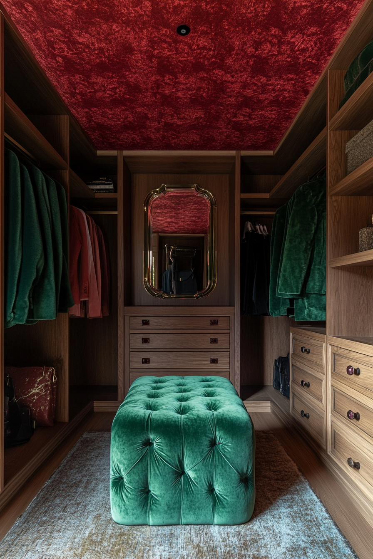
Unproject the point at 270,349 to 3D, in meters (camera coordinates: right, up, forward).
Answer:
(0.84, -0.71, 3.60)

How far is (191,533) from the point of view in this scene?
141cm

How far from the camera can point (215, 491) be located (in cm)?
143

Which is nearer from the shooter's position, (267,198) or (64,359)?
(64,359)

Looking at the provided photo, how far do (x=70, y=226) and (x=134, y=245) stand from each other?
0.96 m

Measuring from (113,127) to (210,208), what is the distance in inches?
47.3

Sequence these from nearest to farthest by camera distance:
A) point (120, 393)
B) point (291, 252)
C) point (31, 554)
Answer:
1. point (31, 554)
2. point (291, 252)
3. point (120, 393)

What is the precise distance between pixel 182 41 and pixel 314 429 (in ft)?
7.75

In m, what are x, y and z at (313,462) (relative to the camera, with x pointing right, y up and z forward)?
(0.72, -1.04, 2.04)

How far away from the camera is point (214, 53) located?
2.07 meters

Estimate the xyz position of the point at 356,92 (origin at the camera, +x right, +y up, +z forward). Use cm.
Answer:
(78, 86, 166)

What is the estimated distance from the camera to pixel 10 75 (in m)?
1.99

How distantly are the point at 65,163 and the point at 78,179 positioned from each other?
13.4 inches

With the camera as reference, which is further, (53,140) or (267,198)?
(267,198)

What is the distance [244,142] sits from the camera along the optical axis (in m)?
3.25

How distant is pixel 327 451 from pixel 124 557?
118 centimetres

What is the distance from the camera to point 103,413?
3051 mm

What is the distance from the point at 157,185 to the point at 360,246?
7.58 feet

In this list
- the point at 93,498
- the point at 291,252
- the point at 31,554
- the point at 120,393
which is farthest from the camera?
the point at 120,393

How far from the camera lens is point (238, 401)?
1.72 metres

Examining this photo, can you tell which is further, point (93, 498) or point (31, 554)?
point (93, 498)

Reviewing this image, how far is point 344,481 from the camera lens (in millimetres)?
1697

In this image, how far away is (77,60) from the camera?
2.16m
